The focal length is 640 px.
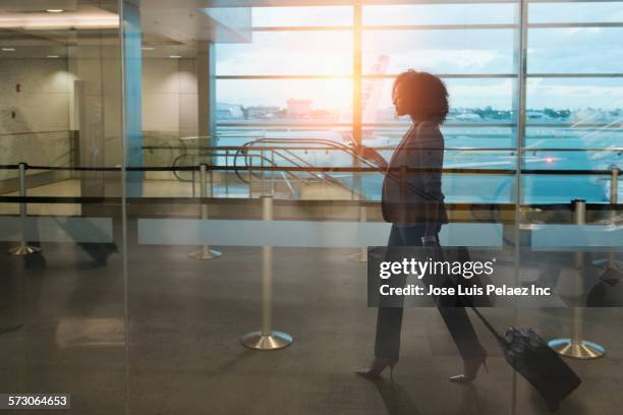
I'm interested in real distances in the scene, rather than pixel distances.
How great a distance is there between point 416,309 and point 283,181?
1145 millimetres

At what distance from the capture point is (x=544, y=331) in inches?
157

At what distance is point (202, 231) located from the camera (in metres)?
3.64

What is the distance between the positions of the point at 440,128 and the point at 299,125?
2.64 feet

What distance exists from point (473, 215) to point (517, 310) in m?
0.75

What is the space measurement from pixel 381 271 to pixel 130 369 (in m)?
1.64

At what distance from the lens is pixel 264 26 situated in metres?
3.35

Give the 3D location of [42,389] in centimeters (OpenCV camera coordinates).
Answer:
(-161, 109, 383)

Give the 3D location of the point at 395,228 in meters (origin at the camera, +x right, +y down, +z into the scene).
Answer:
(0.48, 0.12, 3.62)

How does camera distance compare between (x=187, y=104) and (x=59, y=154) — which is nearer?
(x=187, y=104)

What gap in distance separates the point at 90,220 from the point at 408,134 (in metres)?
2.03

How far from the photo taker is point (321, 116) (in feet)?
10.7

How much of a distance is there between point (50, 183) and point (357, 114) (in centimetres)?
208

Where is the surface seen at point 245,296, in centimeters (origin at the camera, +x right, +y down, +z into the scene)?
(-40, 55, 392)

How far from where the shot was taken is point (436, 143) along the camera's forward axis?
139 inches

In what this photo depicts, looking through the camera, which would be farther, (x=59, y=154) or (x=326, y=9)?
(x=59, y=154)

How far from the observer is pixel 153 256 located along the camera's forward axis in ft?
12.5

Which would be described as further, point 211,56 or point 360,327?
point 360,327

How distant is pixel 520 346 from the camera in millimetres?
3875

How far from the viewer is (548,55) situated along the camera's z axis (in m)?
3.59

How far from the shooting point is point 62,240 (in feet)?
13.5
